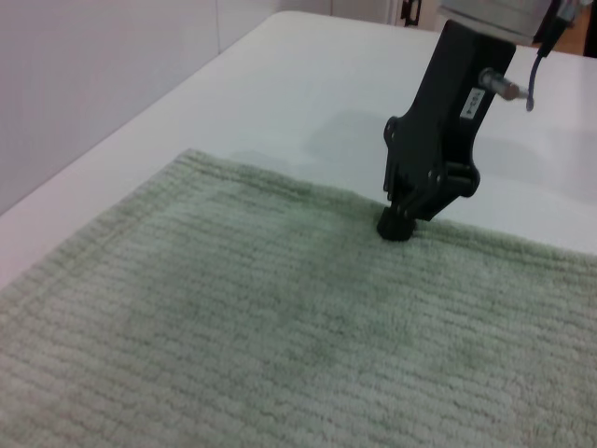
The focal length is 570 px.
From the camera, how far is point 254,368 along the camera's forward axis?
0.28 m

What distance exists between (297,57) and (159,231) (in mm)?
304

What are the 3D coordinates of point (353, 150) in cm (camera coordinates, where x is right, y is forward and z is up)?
(4.7, 44.6, 5.9)

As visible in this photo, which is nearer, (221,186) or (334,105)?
(221,186)

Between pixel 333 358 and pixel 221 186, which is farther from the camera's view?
pixel 221 186

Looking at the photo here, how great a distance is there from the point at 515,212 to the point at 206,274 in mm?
208

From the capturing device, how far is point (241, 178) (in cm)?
40.6

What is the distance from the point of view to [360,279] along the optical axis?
33.0 centimetres

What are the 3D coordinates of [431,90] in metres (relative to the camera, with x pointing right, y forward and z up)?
(0.077, 0.318, 0.076)

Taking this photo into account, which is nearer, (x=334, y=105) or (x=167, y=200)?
(x=167, y=200)

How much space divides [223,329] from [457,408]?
121mm

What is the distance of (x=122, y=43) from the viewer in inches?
17.69

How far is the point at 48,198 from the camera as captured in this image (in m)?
0.39

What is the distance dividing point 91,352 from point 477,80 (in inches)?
9.41

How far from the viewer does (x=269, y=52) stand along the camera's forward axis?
599mm

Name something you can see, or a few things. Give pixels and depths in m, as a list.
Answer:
- towel [280,355]: 0.286 m

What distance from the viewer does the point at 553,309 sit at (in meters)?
0.31

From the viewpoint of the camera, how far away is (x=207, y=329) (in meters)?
0.30
